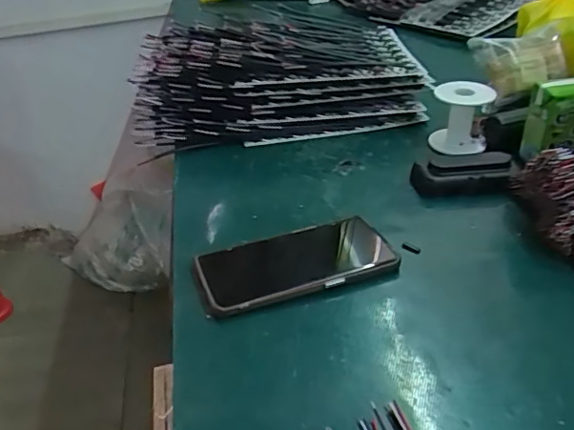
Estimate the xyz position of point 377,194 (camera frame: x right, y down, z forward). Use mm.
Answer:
(91, -20, 542)

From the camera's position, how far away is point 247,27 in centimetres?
76.1

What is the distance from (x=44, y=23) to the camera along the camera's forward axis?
1.31 m

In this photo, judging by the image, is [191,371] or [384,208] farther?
[384,208]

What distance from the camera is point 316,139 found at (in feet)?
2.13

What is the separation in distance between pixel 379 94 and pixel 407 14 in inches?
14.28

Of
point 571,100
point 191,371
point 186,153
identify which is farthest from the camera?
point 186,153

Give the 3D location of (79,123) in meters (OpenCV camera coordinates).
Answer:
(-0.587, -0.259, 1.483)

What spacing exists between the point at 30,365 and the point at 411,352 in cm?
119.6

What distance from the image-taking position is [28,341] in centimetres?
135.4

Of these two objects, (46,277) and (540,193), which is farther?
(46,277)

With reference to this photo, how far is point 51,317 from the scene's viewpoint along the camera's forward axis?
4.648ft

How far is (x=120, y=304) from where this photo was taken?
1.43 metres

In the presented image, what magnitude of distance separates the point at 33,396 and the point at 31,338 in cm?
18.6

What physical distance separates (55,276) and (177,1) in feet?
2.78

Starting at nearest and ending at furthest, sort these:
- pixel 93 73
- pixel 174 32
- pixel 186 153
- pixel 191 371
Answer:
pixel 191 371 → pixel 186 153 → pixel 174 32 → pixel 93 73

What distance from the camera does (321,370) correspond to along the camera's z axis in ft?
1.21

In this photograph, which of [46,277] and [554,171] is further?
[46,277]

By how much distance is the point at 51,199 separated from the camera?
5.167 ft

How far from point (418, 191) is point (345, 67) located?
0.646 ft

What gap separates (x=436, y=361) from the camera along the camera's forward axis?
37.4cm

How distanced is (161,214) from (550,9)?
0.93 meters

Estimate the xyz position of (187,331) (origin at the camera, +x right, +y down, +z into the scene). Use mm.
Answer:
(-74, 87, 397)
